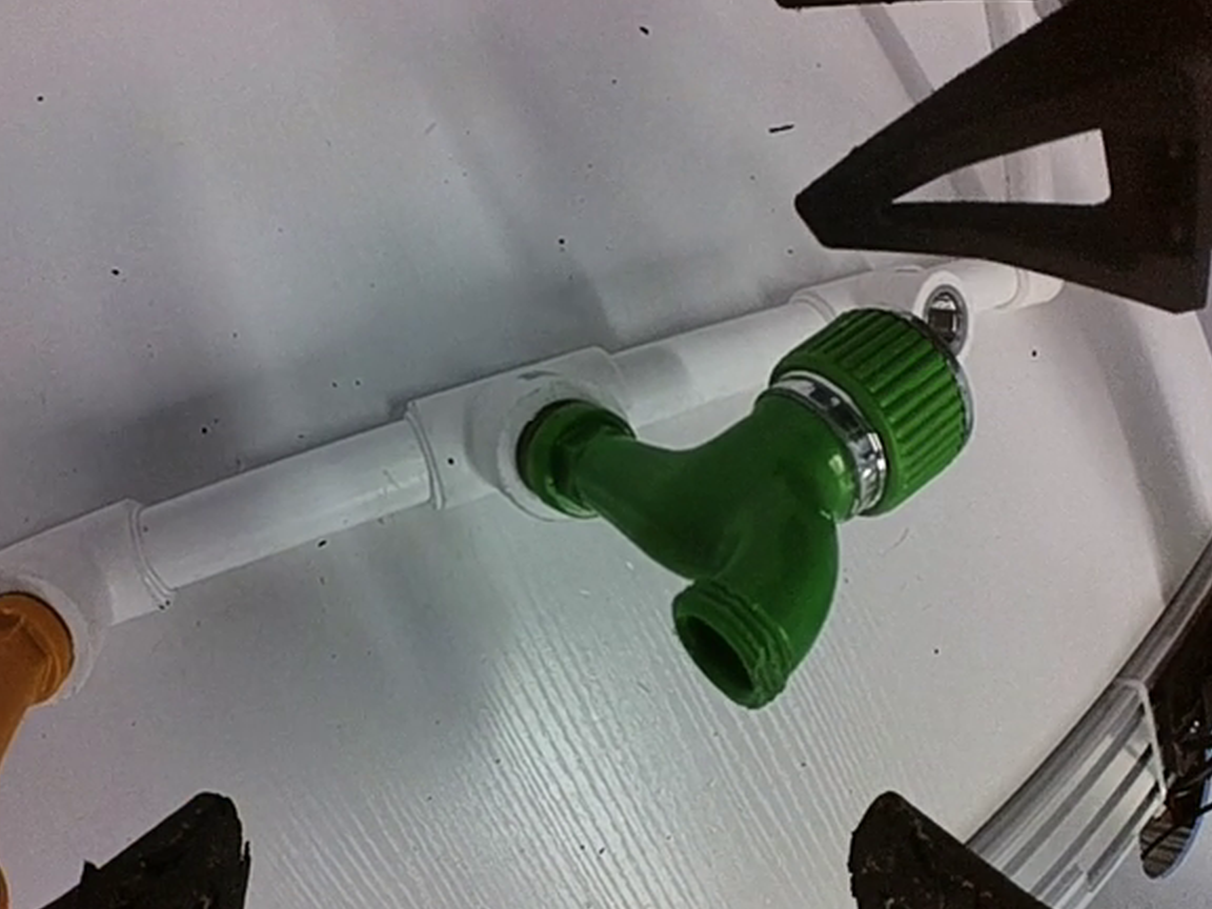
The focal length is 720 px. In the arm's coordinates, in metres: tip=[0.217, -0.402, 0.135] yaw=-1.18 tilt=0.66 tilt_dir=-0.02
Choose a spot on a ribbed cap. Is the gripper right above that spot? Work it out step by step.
Ribbed cap: pixel (889, 394)
Where the gripper would land: (433, 697)
Gap right in the image ≈ 0.062 m
Gap up in the image ≈ 0.070 m
Image right, in the arm's axes = (cos(yaw), sin(yaw)) = (cos(-1.18), sin(-1.18)) = (0.381, -0.925)
Image up, in the arm's axes = (-sin(yaw), cos(yaw)) = (0.925, 0.381)
Move = gap right × image right + gap up × image up = 0.062 × (0.381, -0.925) + 0.070 × (0.925, 0.381) = (0.088, -0.031) m
Target = tip + move = (0.217, -0.402) + (0.088, -0.031) = (0.305, -0.433) m
Distance to move = √(0.088² + (-0.031)²) = 0.093 m
Lined up (within 0.02 m)? 0.093 ≥ 0.02, so no
